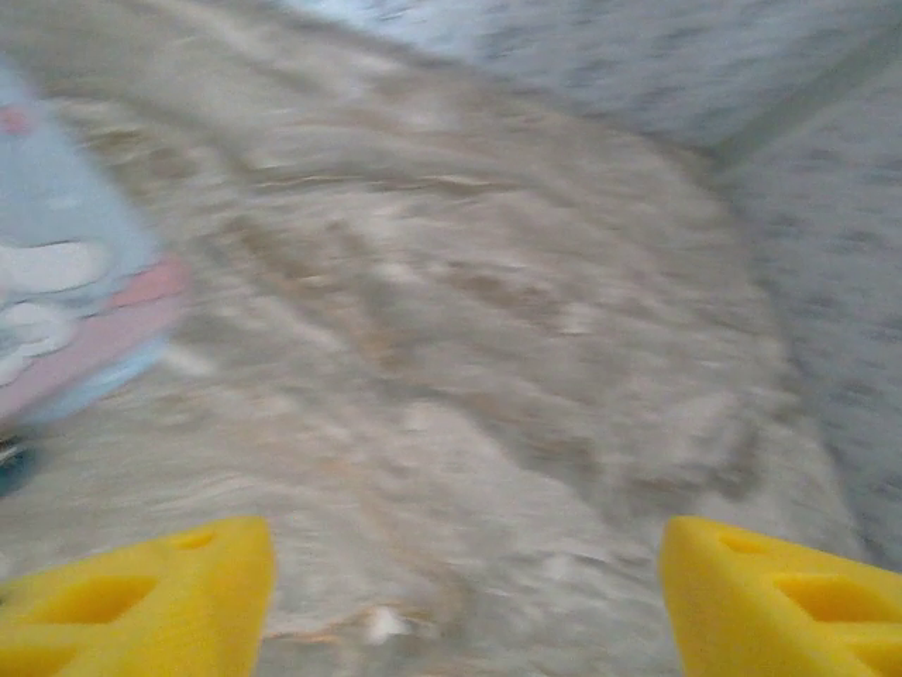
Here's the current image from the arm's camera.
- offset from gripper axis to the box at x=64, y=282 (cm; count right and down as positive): [-14.7, -0.1]
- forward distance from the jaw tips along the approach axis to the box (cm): 12.1
